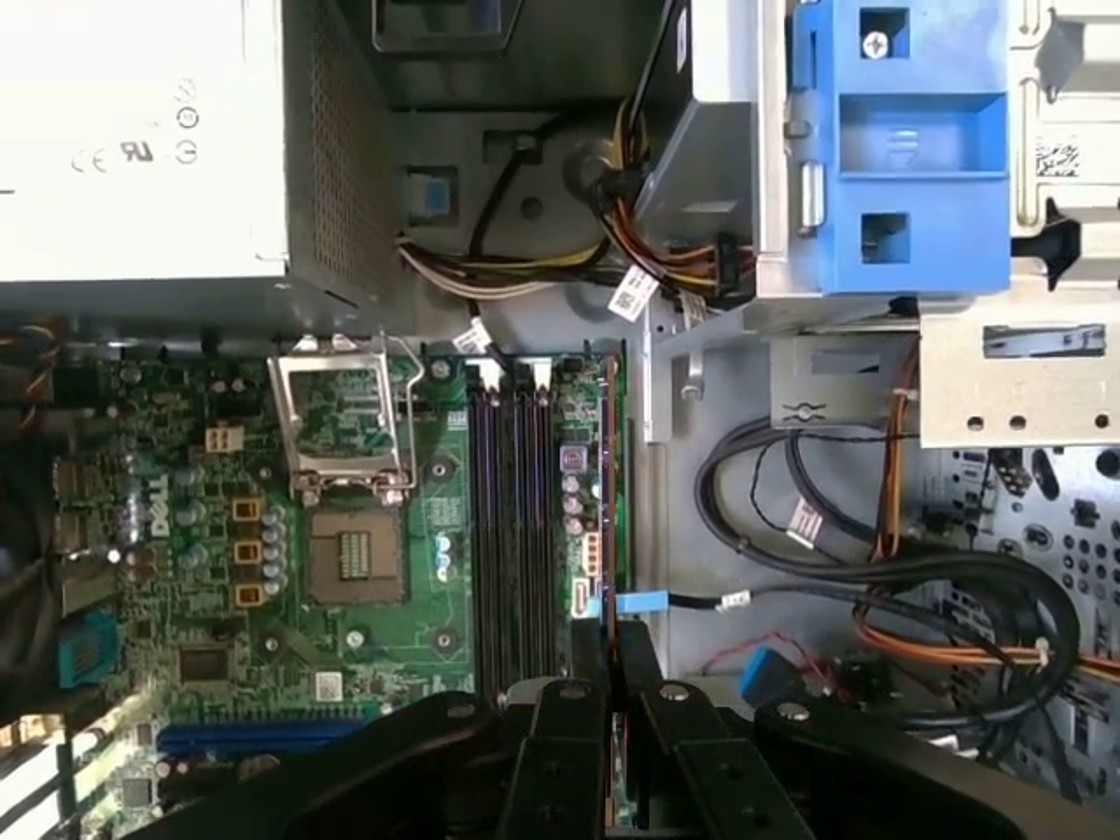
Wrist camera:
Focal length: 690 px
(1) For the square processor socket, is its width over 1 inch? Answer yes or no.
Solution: yes
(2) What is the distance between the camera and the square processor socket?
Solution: 11.8 inches
